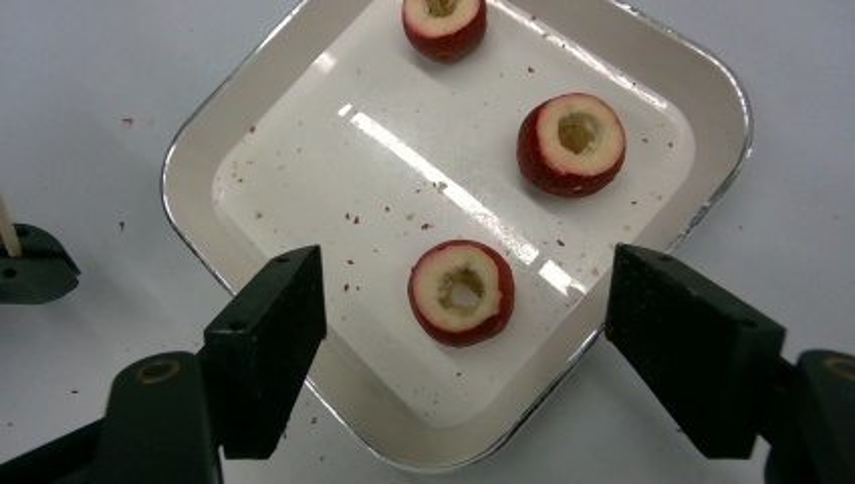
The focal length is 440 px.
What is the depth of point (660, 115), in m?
0.142
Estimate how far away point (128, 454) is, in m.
0.050
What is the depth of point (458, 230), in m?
0.146
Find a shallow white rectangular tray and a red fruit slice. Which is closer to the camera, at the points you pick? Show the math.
Shallow white rectangular tray: at (343, 152), depth: about 16.1 cm
Red fruit slice: at (460, 277), depth: about 12.7 cm
Comparison: 12.7 < 16.1
Closer: red fruit slice
